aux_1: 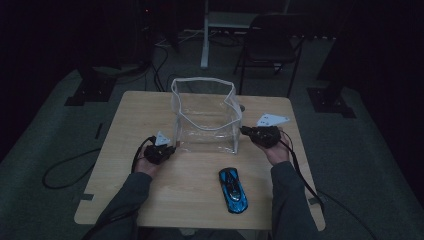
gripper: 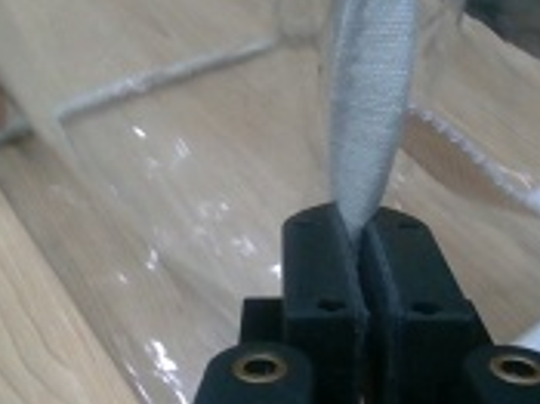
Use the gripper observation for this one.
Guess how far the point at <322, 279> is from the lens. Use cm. Looks like 8.7 centimetres.
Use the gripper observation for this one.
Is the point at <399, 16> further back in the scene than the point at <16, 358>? no
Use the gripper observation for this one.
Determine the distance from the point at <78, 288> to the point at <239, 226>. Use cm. Just about 7.4 centimetres.
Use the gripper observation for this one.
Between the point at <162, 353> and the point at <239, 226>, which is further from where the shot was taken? The point at <239, 226> is deeper.
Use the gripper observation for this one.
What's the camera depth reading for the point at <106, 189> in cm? 31.7 centimetres or so.
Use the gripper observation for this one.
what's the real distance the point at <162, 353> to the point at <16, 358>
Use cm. It comes to 5.4 centimetres.
